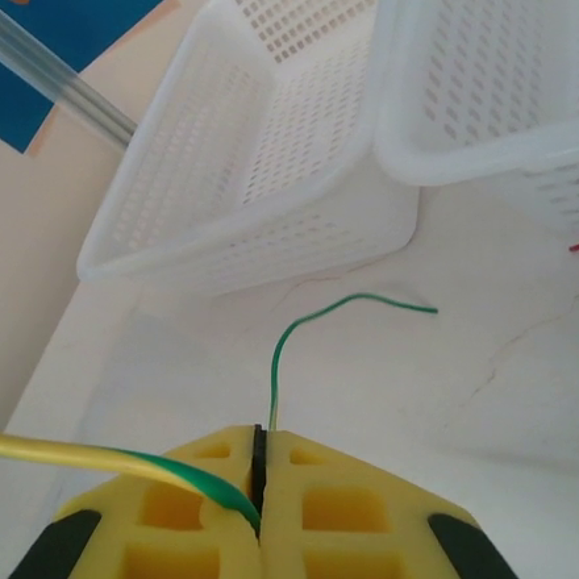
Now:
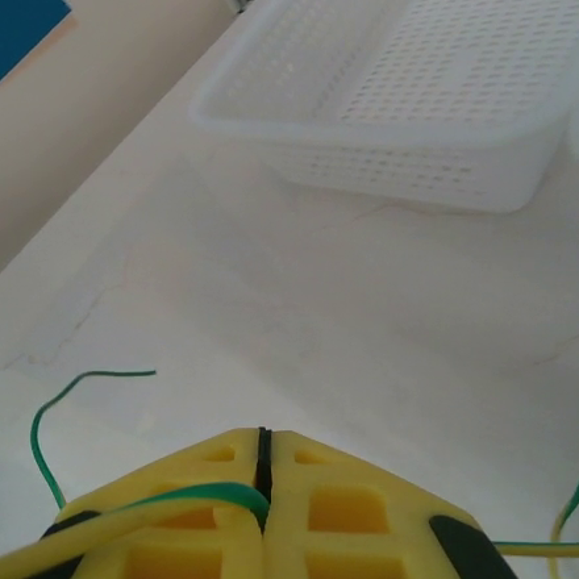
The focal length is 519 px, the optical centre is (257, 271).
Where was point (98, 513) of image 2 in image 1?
on the gripper
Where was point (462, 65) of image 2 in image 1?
[323, 134]
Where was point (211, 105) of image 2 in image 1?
[99, 255]
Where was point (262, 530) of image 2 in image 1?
on the gripper
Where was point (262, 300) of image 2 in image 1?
[210, 426]
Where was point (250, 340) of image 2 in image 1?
hidden
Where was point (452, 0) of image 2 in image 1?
[300, 85]
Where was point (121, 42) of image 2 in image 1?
[39, 228]
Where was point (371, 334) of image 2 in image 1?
[317, 421]
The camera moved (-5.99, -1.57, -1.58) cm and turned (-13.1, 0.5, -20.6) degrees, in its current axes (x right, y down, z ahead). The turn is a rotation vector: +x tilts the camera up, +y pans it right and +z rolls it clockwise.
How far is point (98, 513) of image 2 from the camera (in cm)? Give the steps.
In image 1: it moves with the camera, so can't triangulate
Estimated depth ~ 6.4 cm
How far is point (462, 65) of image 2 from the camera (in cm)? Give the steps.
In image 1: (323, 134)
Lens distortion: small
Without the rotation = (323, 134) rotated by (13.1, -0.5, 20.6) degrees = (394, 35)
Disparity in x = 394 - 462 = -68 px
Pixels from centre = 394 - 257 = 137 px
Depth = (focal length * move right - pixels from centre * move ahead) / disparity = (519 * (-5.99) - 137 * (-1.58)) / (-68) = (-3108.81 - (-216.46)) / (-68) = -2892.35 / (-68) = 42.5 cm
